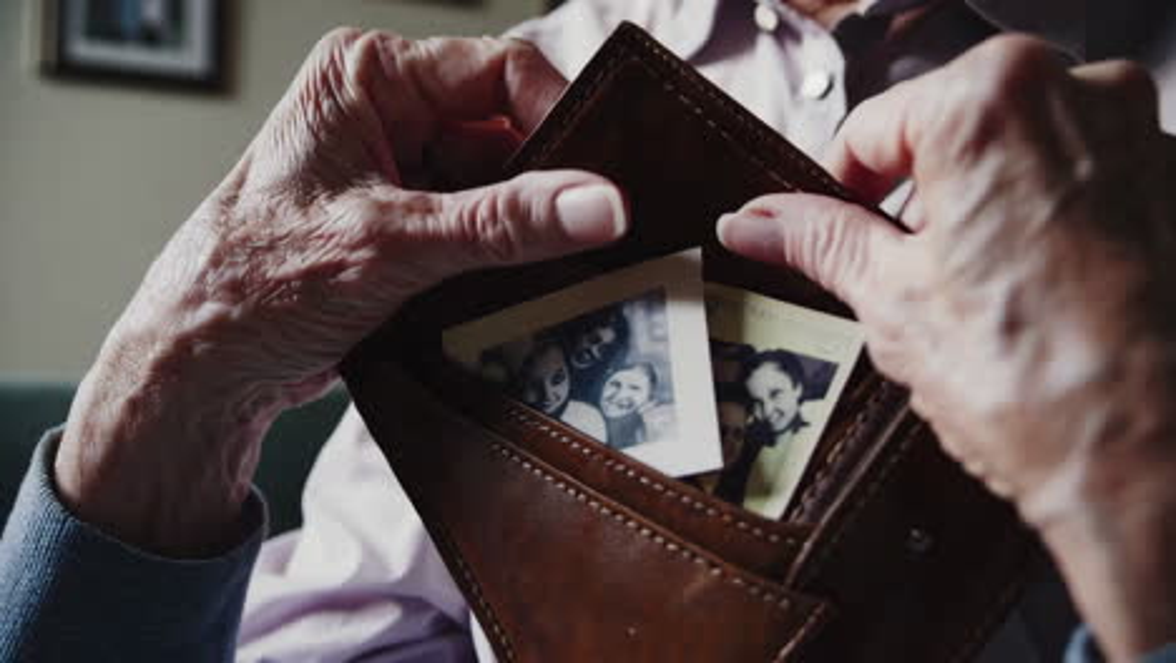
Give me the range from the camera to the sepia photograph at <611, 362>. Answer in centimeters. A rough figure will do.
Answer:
Around 37 centimetres.
